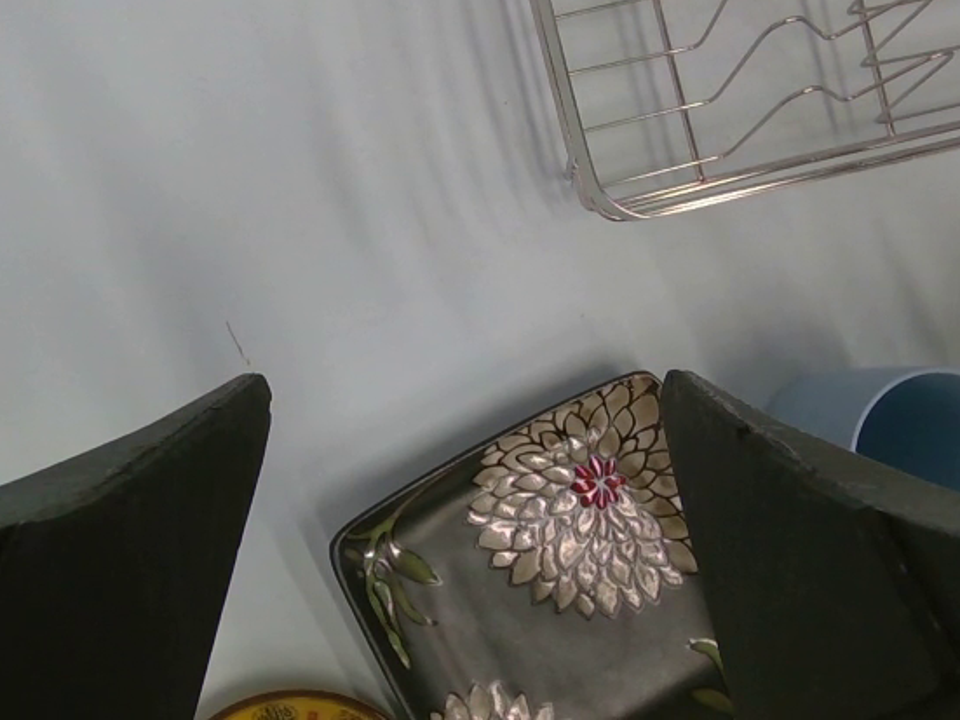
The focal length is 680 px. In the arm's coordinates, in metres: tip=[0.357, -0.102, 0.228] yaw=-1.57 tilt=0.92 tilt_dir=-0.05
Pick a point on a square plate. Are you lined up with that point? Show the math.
Square plate: at (525, 576)
Spot straight below the gripper: (441, 357)
Error right in the image ≈ 0.044 m
Error up in the image ≈ -0.117 m
Image right, in the arm's axes = (cos(yaw), sin(yaw)) = (cos(-1.57), sin(-1.57)) = (0.001, -1.000)
Image up, in the arm's axes = (-sin(yaw), cos(yaw)) = (1.000, 0.001)
Move = error right · image right + error up · image up = 0.044 · (0.001, -1.000) + (-0.117) · (1.000, 0.001) = (-0.117, -0.044) m
Goal = tip + move = (0.357, -0.102) + (-0.117, -0.044) = (0.240, -0.146) m
Distance to move = √((-0.117)² + (-0.044)²) = 0.125 m
Lined up (within 0.02 m)? 0.125 ≥ 0.02, so no
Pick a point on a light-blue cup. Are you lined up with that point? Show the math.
Light-blue cup: at (939, 424)
Spot straight below the gripper: (441, 357)
Error right in the image ≈ 0.234 m
Error up in the image ≈ -0.033 m
Image right, in the arm's axes = (cos(yaw), sin(yaw)) = (cos(-1.57), sin(-1.57)) = (0.001, -1.000)
Image up, in the arm's axes = (-sin(yaw), cos(yaw)) = (1.000, 0.001)
Move = error right · image right + error up · image up = 0.234 · (0.001, -1.000) + (-0.033) · (1.000, 0.001) = (-0.033, -0.234) m
Goal = tip + move = (0.357, -0.102) + (-0.033, -0.234) = (0.324, -0.336) m
Distance to move = √((-0.033)² + (-0.234)²) = 0.236 m
Lined up (within 0.02 m)? 0.236 ≥ 0.02, so no
